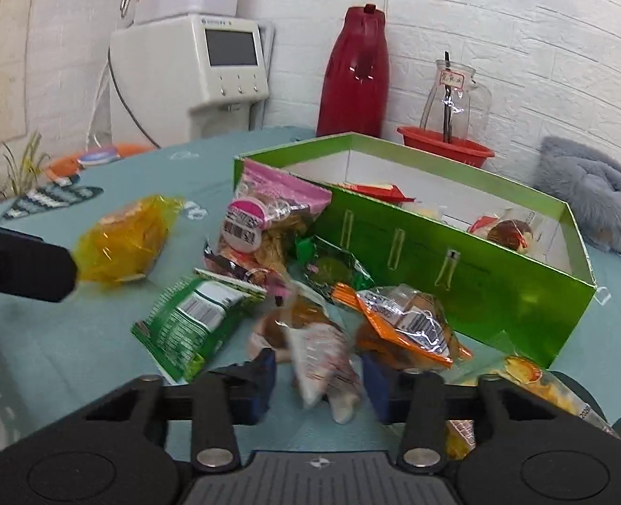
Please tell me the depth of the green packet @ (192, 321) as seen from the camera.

6.8 in

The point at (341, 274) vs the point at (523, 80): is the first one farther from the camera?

no

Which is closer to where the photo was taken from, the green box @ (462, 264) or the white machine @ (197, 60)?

the green box

